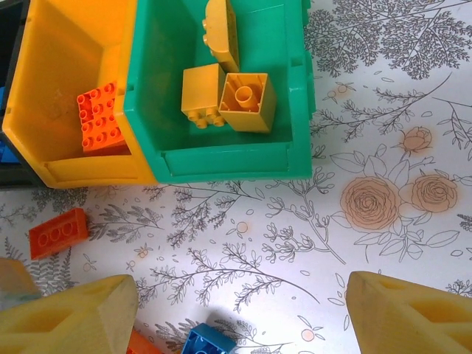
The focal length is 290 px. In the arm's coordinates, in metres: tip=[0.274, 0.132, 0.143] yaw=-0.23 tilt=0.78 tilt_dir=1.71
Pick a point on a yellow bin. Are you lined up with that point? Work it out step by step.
Yellow bin: pixel (77, 42)
Going straight down, the gripper lands at: (300, 269)
Error right in the image ≈ -0.201 m
Error up in the image ≈ 0.223 m
Image right, in the arm's axes = (cos(yaw), sin(yaw)) = (cos(-0.23), sin(-0.23)) = (0.974, -0.228)
Image up, in the arm's axes = (-sin(yaw), cos(yaw)) = (0.228, 0.974)
Move = error right × image right + error up × image up = -0.201 × (0.974, -0.228) + 0.223 × (0.228, 0.974) = (-0.145, 0.263) m
Target = tip + move = (0.274, 0.132) + (-0.145, 0.263) = (0.129, 0.395) m
Distance to move = √((-0.145)² + 0.263²) = 0.300 m
Lined up (within 0.02 m)? 0.300 ≥ 0.02, so no
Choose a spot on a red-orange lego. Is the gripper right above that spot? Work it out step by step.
Red-orange lego: pixel (64, 231)
Going straight down, the gripper lands at: (300, 269)
Error right in the image ≈ -0.221 m
Error up in the image ≈ 0.036 m
Image right, in the arm's axes = (cos(yaw), sin(yaw)) = (cos(-0.23), sin(-0.23)) = (0.974, -0.228)
Image up, in the arm's axes = (-sin(yaw), cos(yaw)) = (0.228, 0.974)
Move = error right × image right + error up × image up = -0.221 × (0.974, -0.228) + 0.036 × (0.228, 0.974) = (-0.207, 0.085) m
Target = tip + move = (0.274, 0.132) + (-0.207, 0.085) = (0.067, 0.217) m
Distance to move = √((-0.207)² + 0.085²) = 0.224 m
Lined up (within 0.02 m)? 0.224 ≥ 0.02, so no
